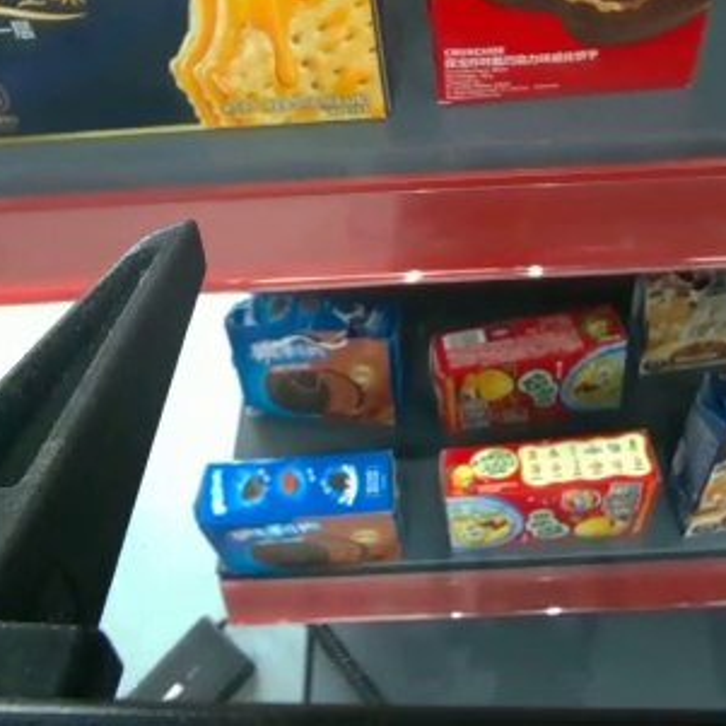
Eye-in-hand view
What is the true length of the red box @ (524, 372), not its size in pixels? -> About 14.0 cm.
